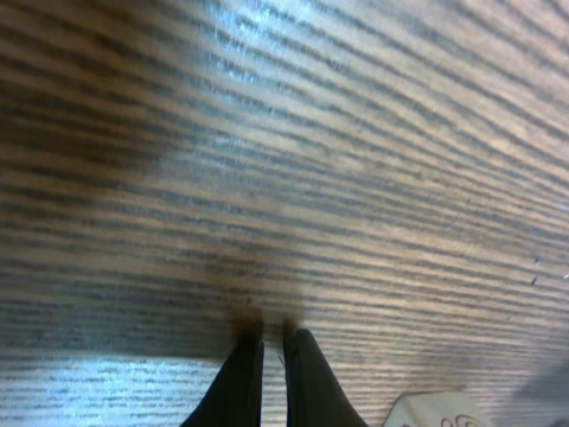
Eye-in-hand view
**Question:** For this image, determine the depth of point (227, 298). Reply in plain English.
**Answer:** Roughly 8.7 cm from the viewpoint.

**Question:** How far apart, point to point, are point (57, 369) and point (537, 314)? Reply in plain English.
**Answer:** It comes to 14.7 cm.

**Question:** How long would a straight line from point (227, 298) to point (273, 69) be? Reply in plain English.
**Answer:** 5.0 cm or so.

**Question:** Give the 3D distance separating point (212, 104) and point (452, 27). Reply in plain English.
**Answer:** Around 5.1 cm, point to point.

**Question:** Is it point (537, 314) or point (452, 27) that's closer to the camera? Reply in plain English.
**Answer:** Going with point (452, 27).

